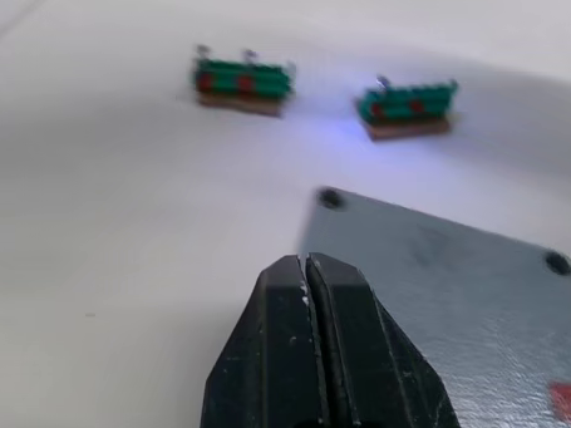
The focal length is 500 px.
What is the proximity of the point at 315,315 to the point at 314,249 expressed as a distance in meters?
0.05

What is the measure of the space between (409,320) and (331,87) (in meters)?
0.19

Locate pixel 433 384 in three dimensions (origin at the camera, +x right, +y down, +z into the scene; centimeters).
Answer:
(1.9, 2.2, 6.4)

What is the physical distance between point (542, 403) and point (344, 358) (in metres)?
0.07

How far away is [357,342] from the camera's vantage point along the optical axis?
0.218 ft

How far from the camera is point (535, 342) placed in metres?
0.12

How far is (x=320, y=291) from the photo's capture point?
0.254ft

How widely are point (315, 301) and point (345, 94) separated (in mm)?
215

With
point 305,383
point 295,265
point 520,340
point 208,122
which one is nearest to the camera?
point 305,383

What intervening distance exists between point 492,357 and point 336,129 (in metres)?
0.16

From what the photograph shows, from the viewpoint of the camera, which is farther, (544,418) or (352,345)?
(544,418)

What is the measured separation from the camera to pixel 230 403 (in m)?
0.06

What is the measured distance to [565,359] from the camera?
0.384ft

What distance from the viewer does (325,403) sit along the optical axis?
60mm

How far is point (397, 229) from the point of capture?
133mm

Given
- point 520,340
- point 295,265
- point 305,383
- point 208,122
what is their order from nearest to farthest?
point 305,383
point 295,265
point 520,340
point 208,122

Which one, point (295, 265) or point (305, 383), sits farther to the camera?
point (295, 265)

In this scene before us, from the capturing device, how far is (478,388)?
10.8 cm

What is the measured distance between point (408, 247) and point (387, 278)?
0.47 inches

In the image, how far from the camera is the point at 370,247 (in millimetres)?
127

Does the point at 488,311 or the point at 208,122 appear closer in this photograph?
the point at 488,311

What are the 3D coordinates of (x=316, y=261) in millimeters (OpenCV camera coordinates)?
(5, 8, 87)

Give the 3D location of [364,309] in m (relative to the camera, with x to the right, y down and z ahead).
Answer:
(0.011, 0.014, 0.072)
